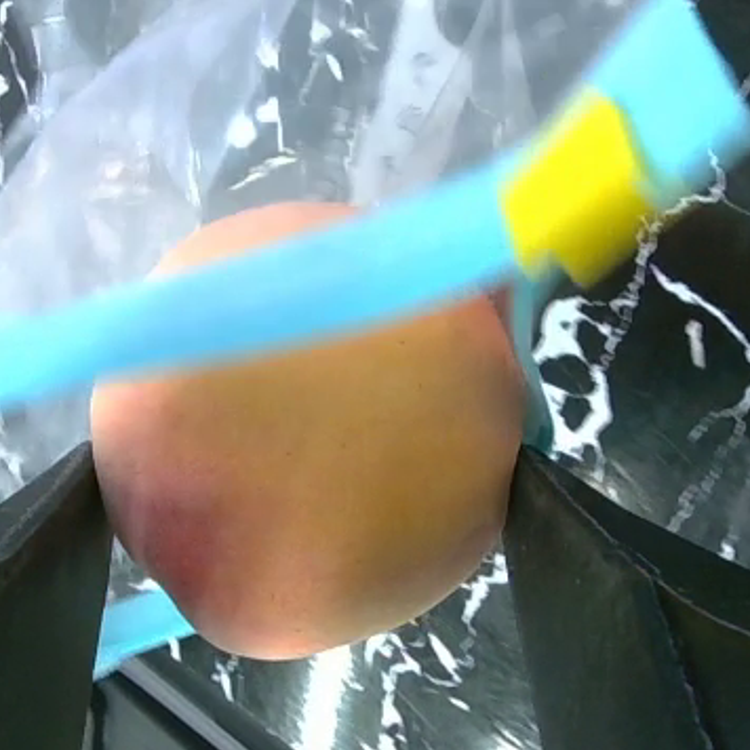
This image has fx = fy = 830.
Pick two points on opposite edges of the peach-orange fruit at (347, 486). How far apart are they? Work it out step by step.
True span ≈ 6.4 cm
Endpoints: (121, 539), (519, 446)
Span in the image = √((519 - 121)² + (539 - 446)²) = 409 px
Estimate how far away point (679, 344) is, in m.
0.208
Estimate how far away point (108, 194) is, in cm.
35.0
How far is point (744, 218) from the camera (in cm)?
19.4
